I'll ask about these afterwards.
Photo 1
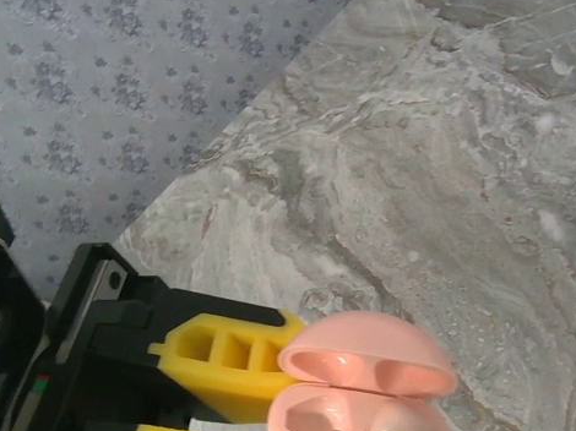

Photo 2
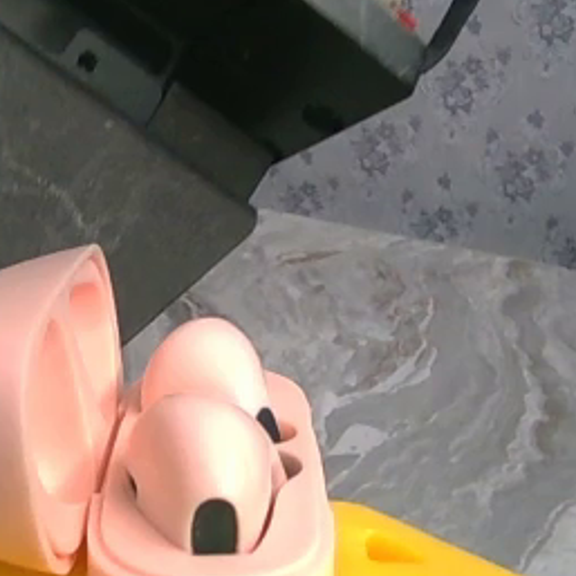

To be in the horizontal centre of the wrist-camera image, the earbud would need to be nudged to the right.
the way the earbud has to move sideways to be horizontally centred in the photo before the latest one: left.
